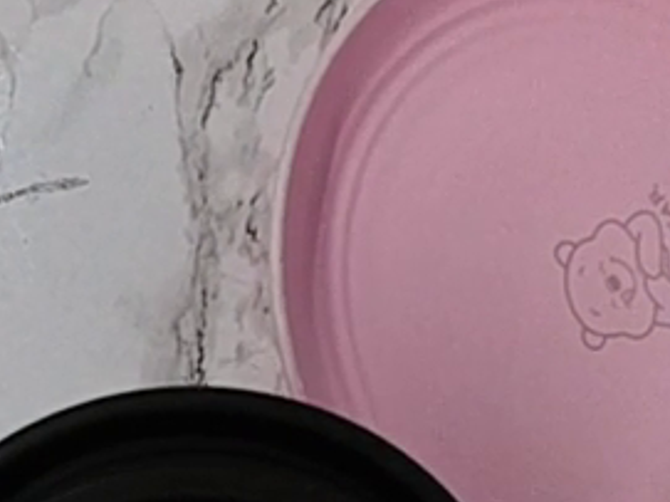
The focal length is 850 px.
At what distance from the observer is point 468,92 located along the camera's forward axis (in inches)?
9.09

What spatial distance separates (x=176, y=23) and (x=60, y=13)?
3.3 centimetres

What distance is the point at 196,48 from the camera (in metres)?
0.230

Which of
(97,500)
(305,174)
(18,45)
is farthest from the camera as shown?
(18,45)

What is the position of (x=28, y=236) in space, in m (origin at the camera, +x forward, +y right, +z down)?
(0.211, -0.079, -0.004)

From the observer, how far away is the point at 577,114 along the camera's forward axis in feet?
0.771

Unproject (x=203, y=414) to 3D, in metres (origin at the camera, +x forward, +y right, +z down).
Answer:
(0.100, -0.016, 0.020)

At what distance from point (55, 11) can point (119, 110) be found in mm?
37

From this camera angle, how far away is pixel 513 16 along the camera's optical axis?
234 millimetres

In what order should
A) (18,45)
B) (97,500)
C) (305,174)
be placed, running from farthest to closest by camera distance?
(18,45) → (305,174) → (97,500)

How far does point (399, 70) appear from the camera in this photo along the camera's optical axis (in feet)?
0.742

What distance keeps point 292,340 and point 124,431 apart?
9.2 cm

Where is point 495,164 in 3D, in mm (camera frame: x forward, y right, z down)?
(228, 44, -23)

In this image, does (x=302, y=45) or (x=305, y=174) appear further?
(x=302, y=45)

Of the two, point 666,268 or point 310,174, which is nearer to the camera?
point 310,174

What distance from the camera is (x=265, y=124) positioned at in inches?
8.94

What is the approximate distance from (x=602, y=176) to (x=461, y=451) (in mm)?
86

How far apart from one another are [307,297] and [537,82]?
93mm

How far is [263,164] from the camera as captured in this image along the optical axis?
224 mm

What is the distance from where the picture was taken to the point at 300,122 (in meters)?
0.196

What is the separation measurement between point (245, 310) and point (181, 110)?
5.7 centimetres

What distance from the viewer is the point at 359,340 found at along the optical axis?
0.212m

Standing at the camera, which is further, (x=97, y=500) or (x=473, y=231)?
(x=473, y=231)
